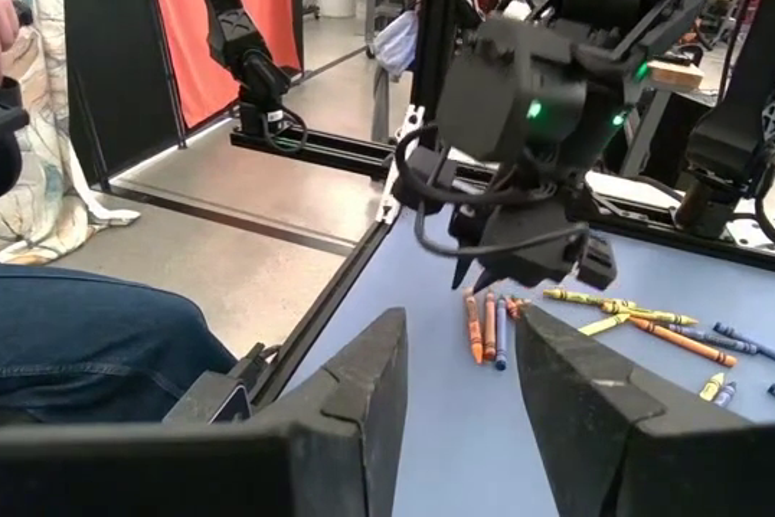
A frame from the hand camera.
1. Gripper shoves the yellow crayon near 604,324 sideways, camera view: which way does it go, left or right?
right
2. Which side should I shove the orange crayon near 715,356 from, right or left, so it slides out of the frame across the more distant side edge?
right
